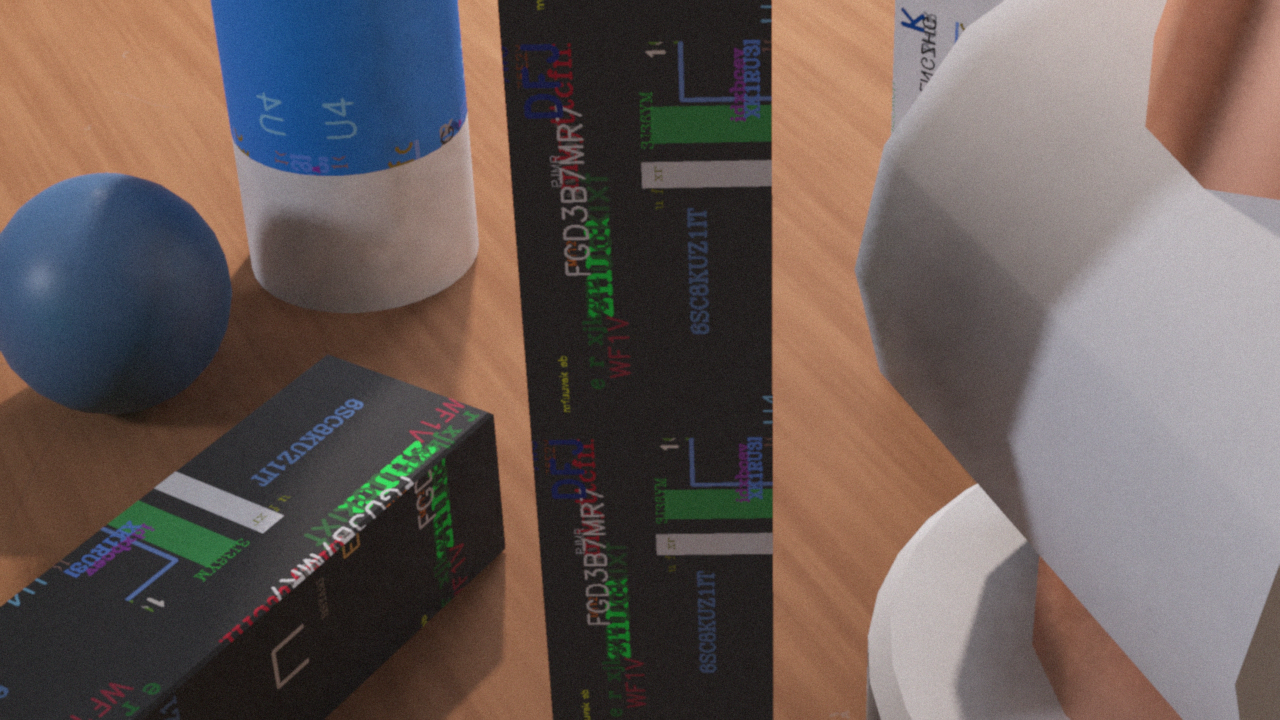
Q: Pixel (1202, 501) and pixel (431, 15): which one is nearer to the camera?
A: pixel (1202, 501)
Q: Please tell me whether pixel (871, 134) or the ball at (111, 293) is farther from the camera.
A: pixel (871, 134)
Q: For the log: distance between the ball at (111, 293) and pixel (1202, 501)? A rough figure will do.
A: 0.28 metres
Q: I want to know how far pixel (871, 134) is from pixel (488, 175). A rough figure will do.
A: 0.11 metres
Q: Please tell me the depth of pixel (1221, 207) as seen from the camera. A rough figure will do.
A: 0.33 metres
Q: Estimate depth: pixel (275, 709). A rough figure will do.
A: 0.44 metres
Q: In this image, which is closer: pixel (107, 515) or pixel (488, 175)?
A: pixel (107, 515)
